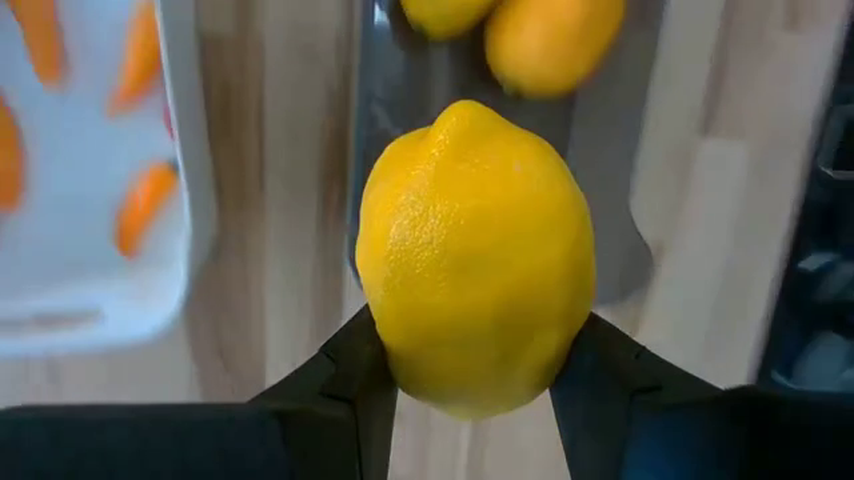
* **depth to the yellow lemon:** 7cm
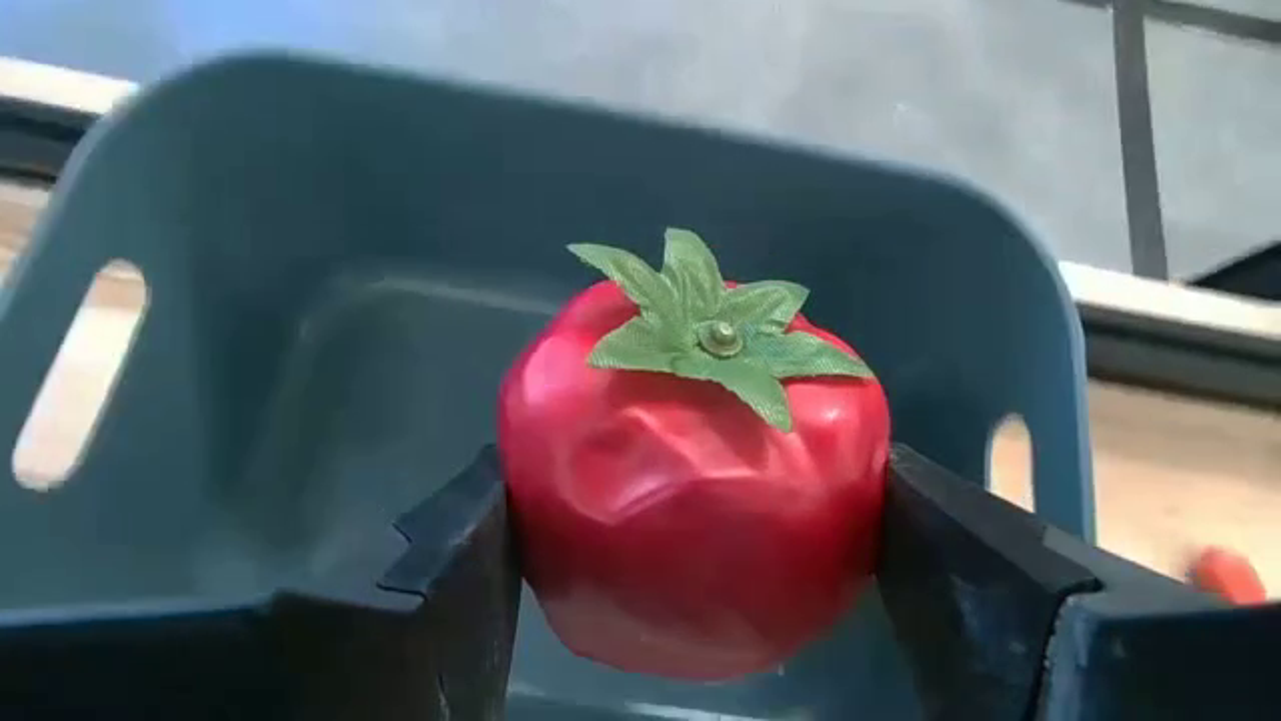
* **depth to the round red fruit:** 8cm
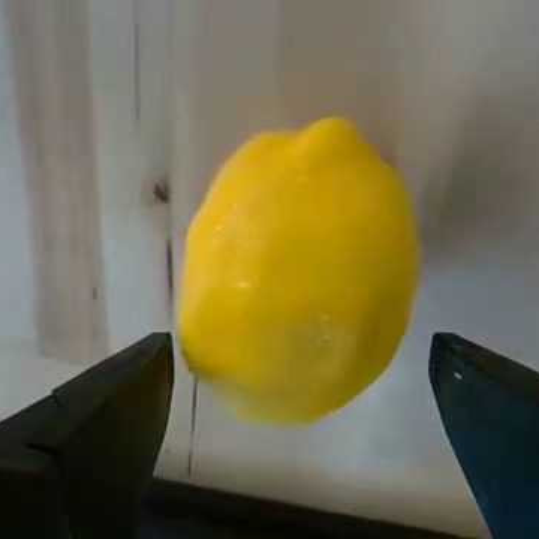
* **depth to the yellow lemon:** 9cm
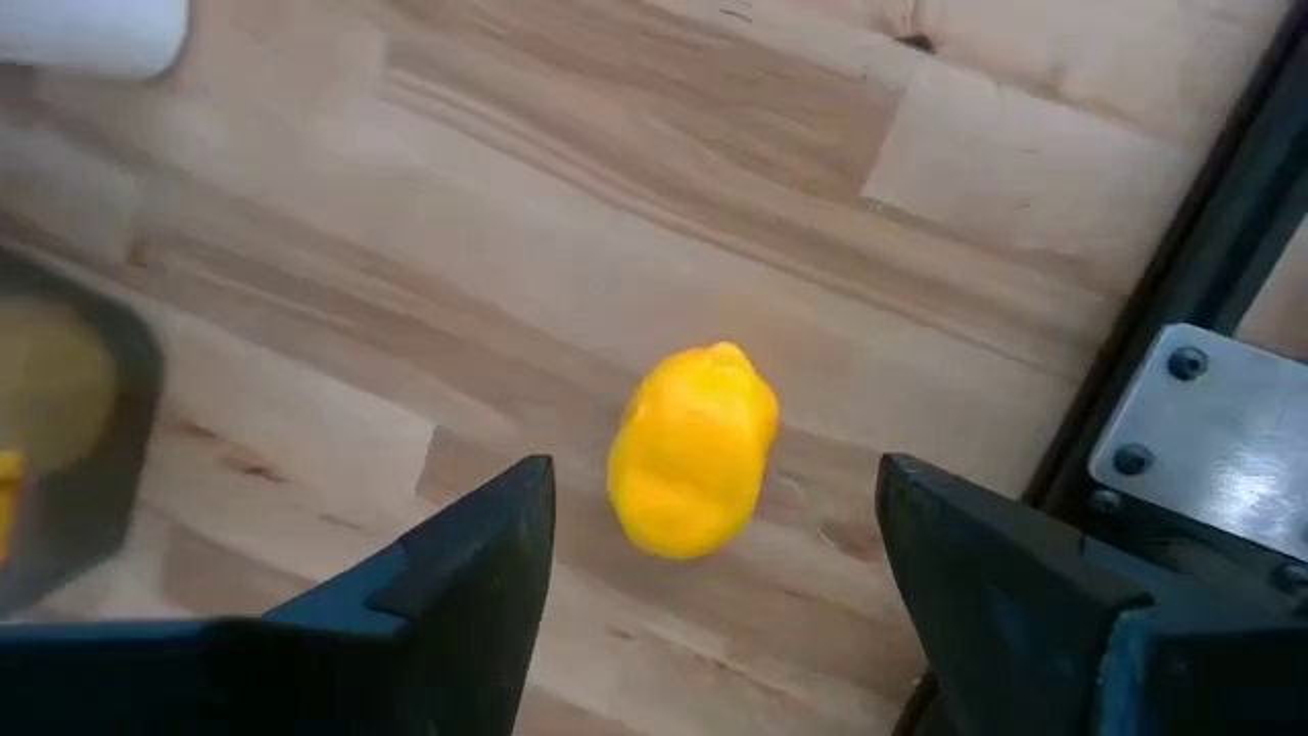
* **depth to the lemon:** 19cm
